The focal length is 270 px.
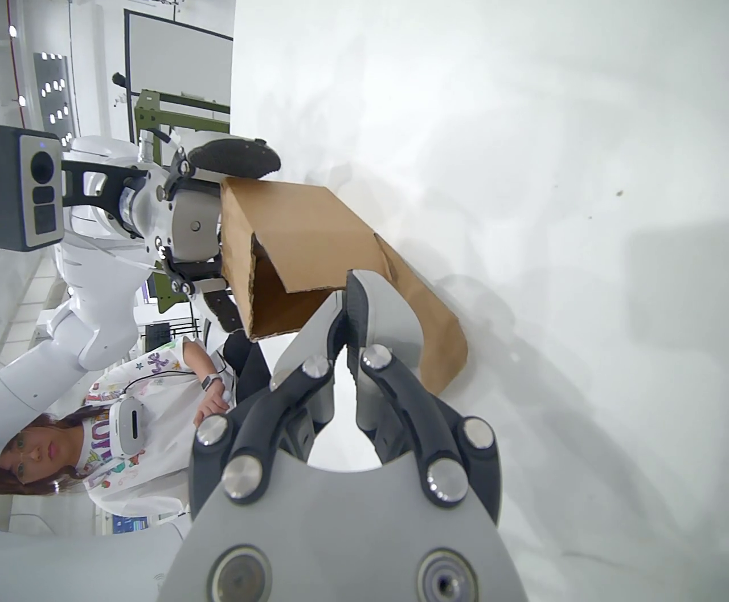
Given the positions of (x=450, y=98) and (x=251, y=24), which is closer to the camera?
(x=450, y=98)

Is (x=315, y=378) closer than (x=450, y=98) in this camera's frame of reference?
Yes

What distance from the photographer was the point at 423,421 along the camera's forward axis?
0.07m

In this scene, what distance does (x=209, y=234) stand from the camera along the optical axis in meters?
0.22

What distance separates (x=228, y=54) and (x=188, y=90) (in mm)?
229

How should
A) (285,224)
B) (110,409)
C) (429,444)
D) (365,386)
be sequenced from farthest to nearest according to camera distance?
(110,409) → (285,224) → (365,386) → (429,444)

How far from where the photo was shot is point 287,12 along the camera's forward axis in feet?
0.81

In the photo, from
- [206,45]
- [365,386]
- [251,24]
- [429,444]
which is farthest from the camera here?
[206,45]

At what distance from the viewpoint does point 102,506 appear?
2.121 ft

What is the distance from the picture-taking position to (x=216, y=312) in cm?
20.6

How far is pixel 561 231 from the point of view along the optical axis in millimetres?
92

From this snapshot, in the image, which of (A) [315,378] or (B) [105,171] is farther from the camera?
(B) [105,171]

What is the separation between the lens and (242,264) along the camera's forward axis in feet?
0.57

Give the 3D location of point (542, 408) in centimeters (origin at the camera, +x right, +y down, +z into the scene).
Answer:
(7.5, 4.8, 10.3)

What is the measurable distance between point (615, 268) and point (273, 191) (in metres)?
0.19

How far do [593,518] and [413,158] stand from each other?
0.18 metres

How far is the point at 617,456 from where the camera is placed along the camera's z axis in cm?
8.2

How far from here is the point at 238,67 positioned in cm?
40.0

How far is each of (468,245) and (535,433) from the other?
85mm

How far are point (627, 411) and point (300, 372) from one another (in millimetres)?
106

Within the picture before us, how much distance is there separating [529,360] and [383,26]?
0.644ft

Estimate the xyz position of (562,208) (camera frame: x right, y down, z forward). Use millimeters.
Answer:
(73, -28, 91)

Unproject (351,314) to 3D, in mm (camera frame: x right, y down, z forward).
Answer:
(-1, 10, 110)
